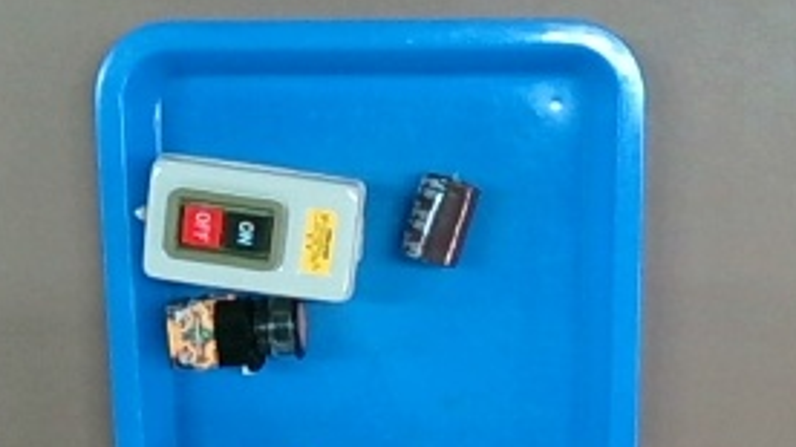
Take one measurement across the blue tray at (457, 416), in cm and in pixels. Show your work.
Actual size ≈ 26.2 cm
Edge pixels: (111, 347), (638, 347)
Size in the image = 638 - 111 = 527 px
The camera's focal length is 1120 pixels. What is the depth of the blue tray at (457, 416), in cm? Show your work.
Depth = focal length × actual size / size in the image = 1120 × 26.2 / 527 = 55.7 cm
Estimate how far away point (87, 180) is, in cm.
56.3
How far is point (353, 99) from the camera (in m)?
0.560
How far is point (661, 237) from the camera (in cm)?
58.0
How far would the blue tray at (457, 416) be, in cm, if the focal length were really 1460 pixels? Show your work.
Depth = focal length × actual size / size in the image = 1460 × 26.2 / 527 = 72.6 cm
